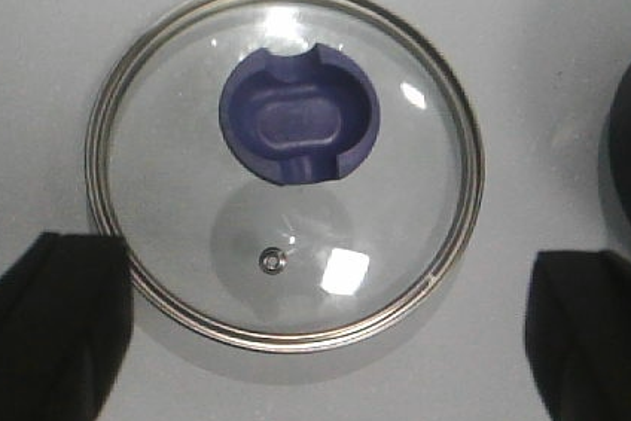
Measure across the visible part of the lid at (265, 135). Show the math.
Real size: about 17.4 cm
Opposite edges: (182, 6), (388, 326)
Size in pixels = sqrt((388 - 182)^2 + (326 - 6)^2) = 381 px
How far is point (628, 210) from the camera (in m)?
0.328
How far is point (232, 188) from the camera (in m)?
0.322
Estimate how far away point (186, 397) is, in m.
0.290
